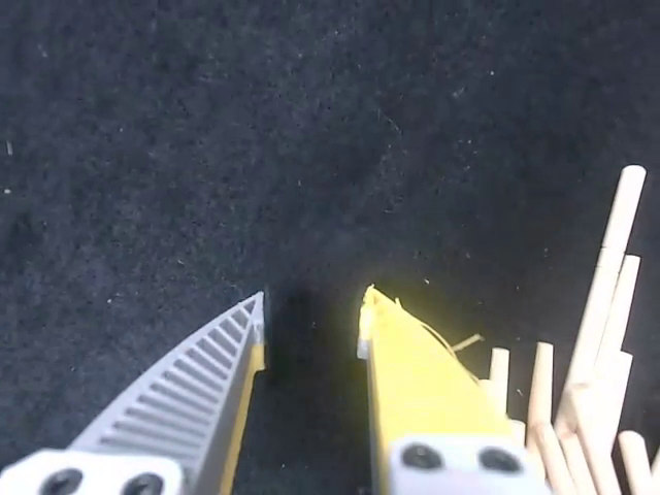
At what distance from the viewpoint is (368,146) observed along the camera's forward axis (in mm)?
138

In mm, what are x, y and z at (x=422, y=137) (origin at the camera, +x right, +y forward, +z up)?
(28, 139, 33)

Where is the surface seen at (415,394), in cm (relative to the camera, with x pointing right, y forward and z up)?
(1.7, 9.1, -2.9)

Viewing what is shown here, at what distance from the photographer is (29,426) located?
13.7 centimetres

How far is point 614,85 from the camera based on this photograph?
0.14 metres

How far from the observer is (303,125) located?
0.450 ft

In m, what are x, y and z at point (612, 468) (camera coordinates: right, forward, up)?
(0.077, 0.126, -0.060)

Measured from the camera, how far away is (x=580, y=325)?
5.60 inches

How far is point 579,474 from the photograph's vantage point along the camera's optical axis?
0.13 m

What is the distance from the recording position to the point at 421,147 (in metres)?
0.14

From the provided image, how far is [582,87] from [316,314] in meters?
0.10

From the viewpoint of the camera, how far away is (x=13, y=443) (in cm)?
13.7

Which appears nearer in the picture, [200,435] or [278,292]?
[200,435]

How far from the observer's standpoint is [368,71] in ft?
0.45

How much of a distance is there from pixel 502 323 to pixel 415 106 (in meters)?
0.07

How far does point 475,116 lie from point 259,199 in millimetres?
69

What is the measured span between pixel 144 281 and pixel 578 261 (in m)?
0.13

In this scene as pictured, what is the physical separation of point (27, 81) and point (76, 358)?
8.1 cm

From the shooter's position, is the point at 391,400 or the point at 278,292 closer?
the point at 391,400
